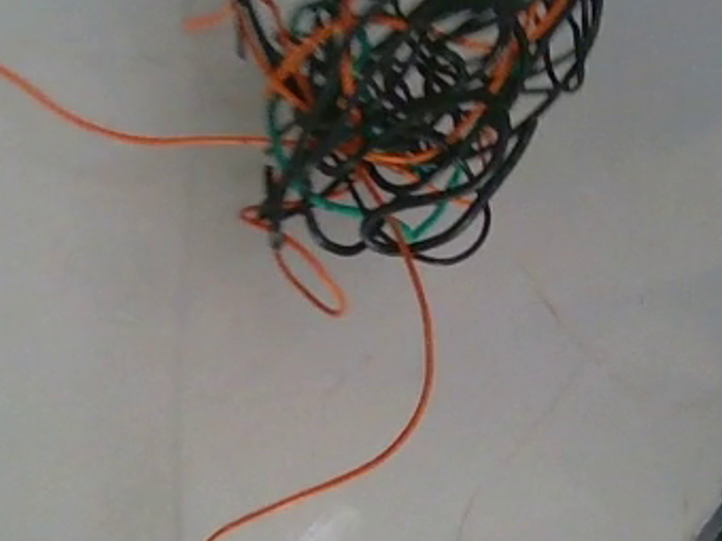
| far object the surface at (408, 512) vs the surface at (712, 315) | the surface at (712, 315) |
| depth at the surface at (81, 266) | 213 mm |
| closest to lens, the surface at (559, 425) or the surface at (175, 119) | the surface at (175, 119) |
